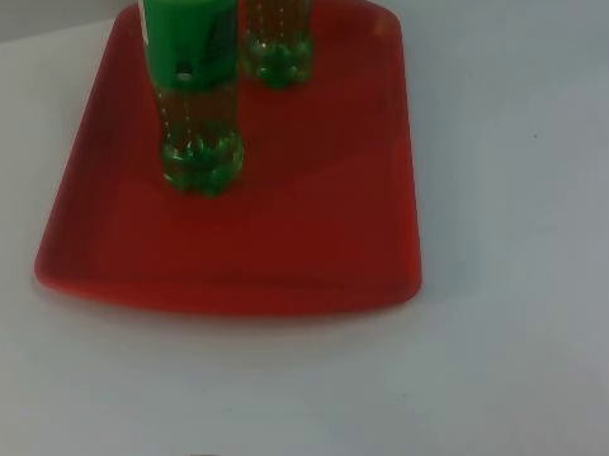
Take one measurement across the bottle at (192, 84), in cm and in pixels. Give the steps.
Physical size ≈ 5.4 cm
Opposite edges: (154, 86), (236, 83)
Size in pixels = √((236 − 154)² + (86 − 83)²) = 82 px
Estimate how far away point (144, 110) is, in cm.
63.6
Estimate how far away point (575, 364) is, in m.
0.476
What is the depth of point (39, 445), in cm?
44.4
